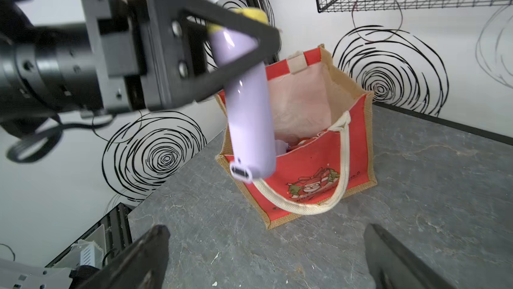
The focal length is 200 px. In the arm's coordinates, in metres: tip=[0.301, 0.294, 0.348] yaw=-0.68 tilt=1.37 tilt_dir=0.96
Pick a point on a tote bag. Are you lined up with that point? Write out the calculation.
Tote bag: pixel (316, 164)
Going straight down, the gripper lands: below the image
Error right in the image: about 0.025 m
Error up in the image: about 0.162 m
Image right, in the arm's axes = (cos(yaw), sin(yaw)) = (cos(-0.68), sin(-0.68)) = (0.778, -0.629)
Image up, in the arm's axes = (-sin(yaw), cos(yaw)) = (0.629, 0.778)
Move = error right * image right + error up * image up = 0.025 * (0.778, -0.629) + 0.162 * (0.629, 0.778) = (0.121, 0.110) m
Target = tip + move = (0.301, 0.294) + (0.121, 0.110) = (0.422, 0.404) m
Length of the move = sqrt(0.121^2 + 0.110^2) = 0.164 m
Lined up (within 0.02 m)? 0.164 >= 0.02, so no
